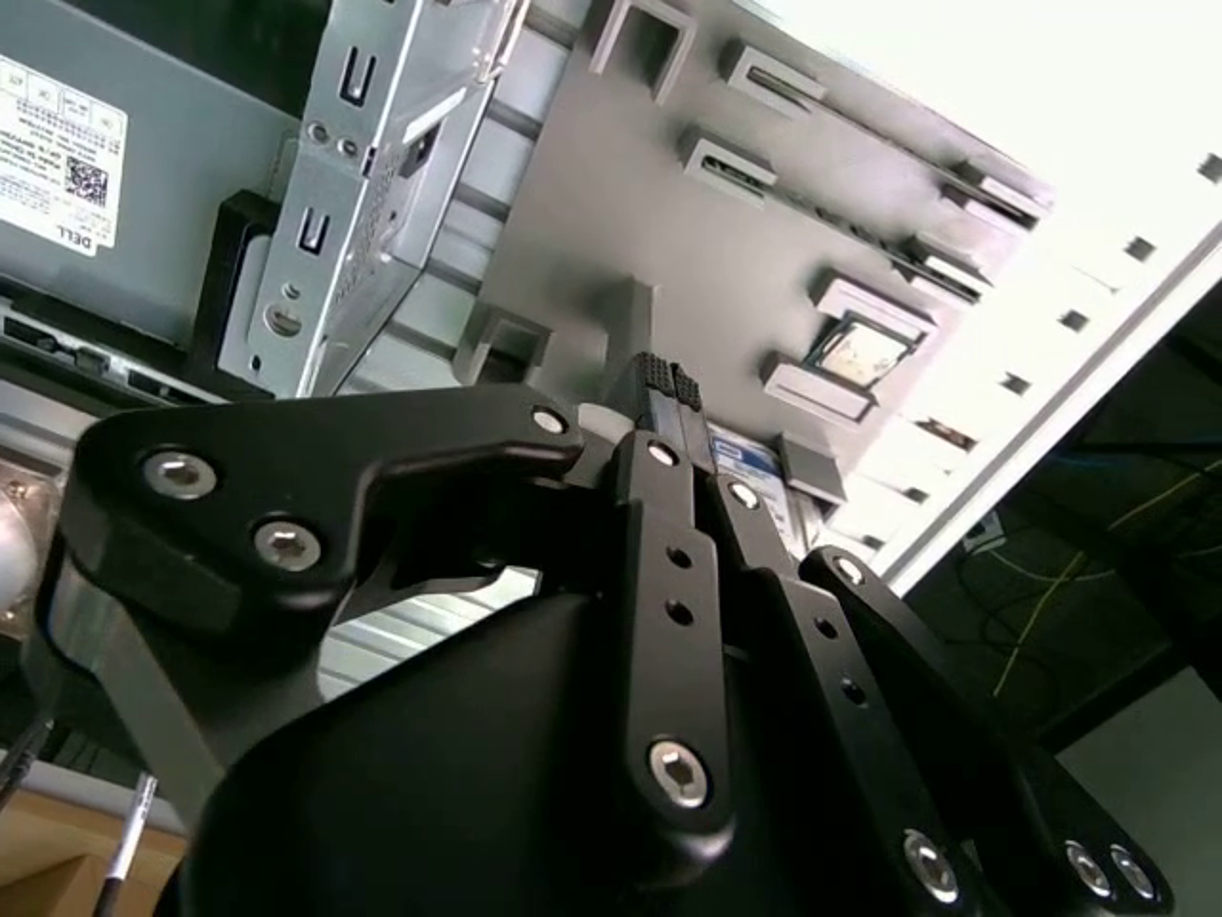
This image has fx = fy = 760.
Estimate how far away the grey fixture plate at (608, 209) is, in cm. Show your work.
Real size ≈ 21.2 cm
Edges: (539, 142), (932, 356)
Apparent size = √((932 − 539)² + (356 − 142)²) = 447 px
Depth = focal length × real size ÷ apparent size = 760 × 21.2 ÷ 447 = 36.0 cm
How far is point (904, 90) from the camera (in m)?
0.312
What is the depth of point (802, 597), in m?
0.101
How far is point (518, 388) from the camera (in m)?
0.121
